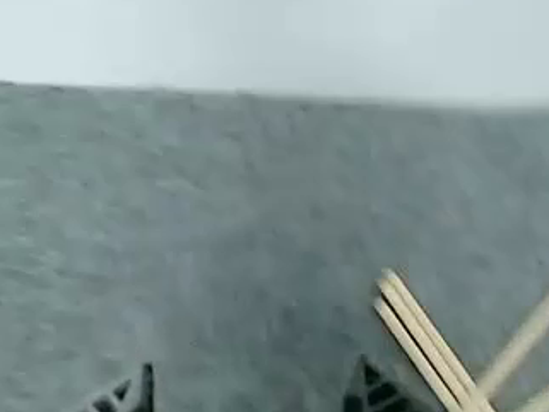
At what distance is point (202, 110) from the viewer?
0.355m

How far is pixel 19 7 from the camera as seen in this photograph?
13.13 inches

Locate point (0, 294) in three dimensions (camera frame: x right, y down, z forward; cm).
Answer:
(-10.4, 3.4, 28.7)

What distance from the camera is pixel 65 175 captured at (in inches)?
12.54

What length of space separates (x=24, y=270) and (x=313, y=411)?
130mm

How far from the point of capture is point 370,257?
0.359m

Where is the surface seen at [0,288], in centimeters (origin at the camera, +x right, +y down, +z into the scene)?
(-10.4, 3.1, 28.8)

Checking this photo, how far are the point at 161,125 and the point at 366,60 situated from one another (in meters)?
0.115

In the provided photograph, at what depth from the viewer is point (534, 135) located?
41.9 centimetres

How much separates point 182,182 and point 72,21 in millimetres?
86

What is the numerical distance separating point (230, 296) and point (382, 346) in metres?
0.071

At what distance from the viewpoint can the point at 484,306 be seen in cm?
37.0

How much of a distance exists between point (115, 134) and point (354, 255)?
120 mm

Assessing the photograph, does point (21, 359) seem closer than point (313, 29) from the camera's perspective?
Yes

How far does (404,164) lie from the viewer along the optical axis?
0.385 meters

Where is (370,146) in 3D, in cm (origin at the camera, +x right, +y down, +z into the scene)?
(4.6, -2.9, 38.1)

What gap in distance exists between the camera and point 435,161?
39.2 centimetres

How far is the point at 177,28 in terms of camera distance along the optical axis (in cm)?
35.9

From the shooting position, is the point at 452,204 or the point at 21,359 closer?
the point at 21,359

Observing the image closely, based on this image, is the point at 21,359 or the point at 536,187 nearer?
the point at 21,359

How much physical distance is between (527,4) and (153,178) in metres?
0.220
